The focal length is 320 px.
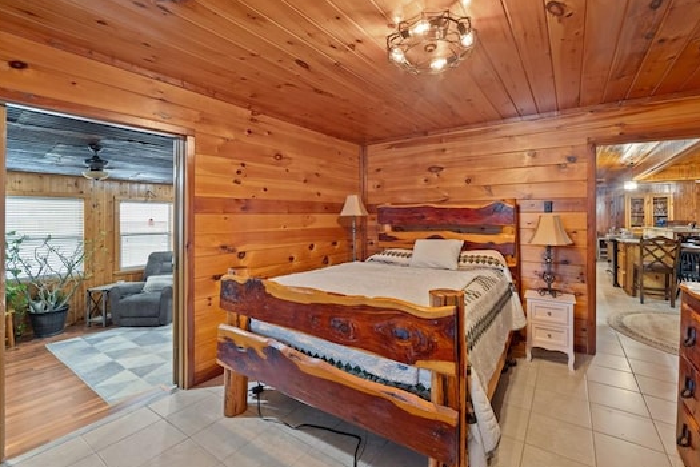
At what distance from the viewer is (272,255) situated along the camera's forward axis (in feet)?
10.4

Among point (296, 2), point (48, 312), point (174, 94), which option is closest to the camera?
point (296, 2)

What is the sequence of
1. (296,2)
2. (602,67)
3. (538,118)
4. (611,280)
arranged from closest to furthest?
(296,2)
(602,67)
(538,118)
(611,280)

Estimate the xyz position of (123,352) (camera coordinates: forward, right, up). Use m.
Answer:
(3.70, -2.38, -1.27)

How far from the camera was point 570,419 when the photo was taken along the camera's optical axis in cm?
191

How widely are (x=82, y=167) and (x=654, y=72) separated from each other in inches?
247

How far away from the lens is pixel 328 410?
5.34 ft

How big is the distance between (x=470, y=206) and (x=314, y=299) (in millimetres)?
2247

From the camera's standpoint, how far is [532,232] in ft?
9.86

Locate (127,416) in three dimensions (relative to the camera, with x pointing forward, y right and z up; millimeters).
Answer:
(2196, -1386, -1154)

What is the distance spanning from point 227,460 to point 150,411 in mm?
817

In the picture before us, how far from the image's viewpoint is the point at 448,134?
11.3ft

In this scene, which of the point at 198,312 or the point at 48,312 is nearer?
the point at 198,312

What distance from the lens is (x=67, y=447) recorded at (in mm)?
1936

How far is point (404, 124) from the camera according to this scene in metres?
3.31

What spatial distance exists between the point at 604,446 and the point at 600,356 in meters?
1.36

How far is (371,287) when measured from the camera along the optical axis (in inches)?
86.0

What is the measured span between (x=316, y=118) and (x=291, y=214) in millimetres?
978

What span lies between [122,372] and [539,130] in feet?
14.7

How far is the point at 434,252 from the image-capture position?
9.96 ft

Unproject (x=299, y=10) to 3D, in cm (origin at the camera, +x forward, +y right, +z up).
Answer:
(151, -23, 104)

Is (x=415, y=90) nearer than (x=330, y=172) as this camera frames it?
Yes

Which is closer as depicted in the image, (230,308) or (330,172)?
(230,308)
